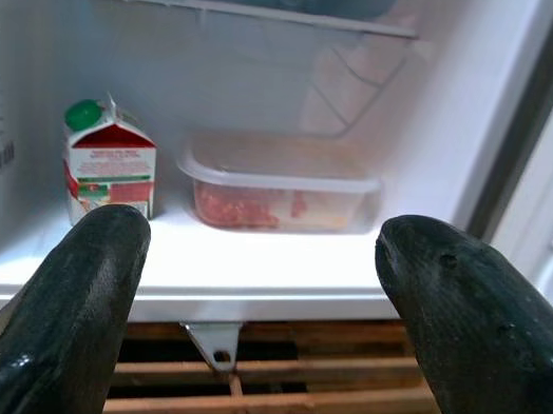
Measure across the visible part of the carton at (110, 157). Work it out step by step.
Actual size ≈ 7.2 cm
Endpoints: (63, 161), (156, 155)
Apparent size = √((156 - 63)² + (161 - 155)²) = 93 px
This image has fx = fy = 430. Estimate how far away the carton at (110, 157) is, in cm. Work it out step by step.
Distance from the camera = focal length · actual size / apparent size = 430 · 7.2 / 93 = 33.3 cm
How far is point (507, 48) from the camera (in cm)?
28.4
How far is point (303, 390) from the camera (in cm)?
31.5
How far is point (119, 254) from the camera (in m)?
0.079
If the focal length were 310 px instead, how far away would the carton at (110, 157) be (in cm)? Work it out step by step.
Distance from the camera = focal length · actual size / apparent size = 310 · 7.2 / 93 = 24.0 cm
